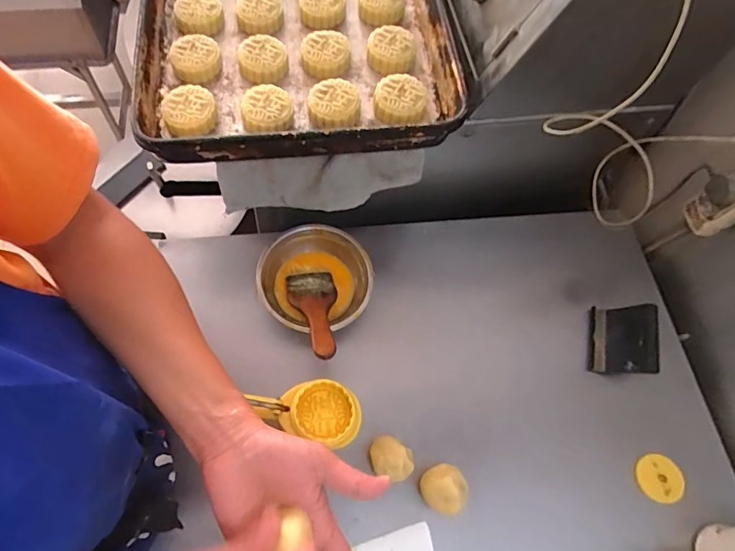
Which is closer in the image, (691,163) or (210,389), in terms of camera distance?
(210,389)

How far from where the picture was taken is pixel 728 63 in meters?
0.65

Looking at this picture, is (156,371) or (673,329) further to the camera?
(673,329)

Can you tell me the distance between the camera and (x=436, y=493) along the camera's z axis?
572 mm

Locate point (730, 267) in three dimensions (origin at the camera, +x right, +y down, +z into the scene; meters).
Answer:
(0.492, -0.010, 0.694)

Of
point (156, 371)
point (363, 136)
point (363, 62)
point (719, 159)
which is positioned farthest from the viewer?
point (719, 159)

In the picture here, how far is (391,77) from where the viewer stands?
591mm

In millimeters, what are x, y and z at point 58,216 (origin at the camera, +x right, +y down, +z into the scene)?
(-249, -47, 339)

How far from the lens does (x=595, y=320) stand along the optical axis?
2.387 feet

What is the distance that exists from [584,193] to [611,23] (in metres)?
0.26

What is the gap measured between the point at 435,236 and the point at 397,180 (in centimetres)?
25.3

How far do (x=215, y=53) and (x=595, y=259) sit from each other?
26.61 inches

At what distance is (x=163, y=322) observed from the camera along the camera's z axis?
0.38 metres

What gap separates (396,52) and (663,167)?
0.44 metres

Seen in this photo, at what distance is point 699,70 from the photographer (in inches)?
25.96

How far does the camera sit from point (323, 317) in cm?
63.5

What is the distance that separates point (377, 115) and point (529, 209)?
0.32m

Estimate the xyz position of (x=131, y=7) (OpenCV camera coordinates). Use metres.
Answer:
(-0.326, -0.368, 0.597)

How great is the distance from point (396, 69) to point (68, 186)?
0.43 m

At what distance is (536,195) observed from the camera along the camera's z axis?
2.379ft

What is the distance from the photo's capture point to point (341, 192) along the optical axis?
0.67m

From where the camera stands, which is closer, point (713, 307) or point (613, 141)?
point (613, 141)

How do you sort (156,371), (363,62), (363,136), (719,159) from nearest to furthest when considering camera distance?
(156,371)
(363,136)
(363,62)
(719,159)
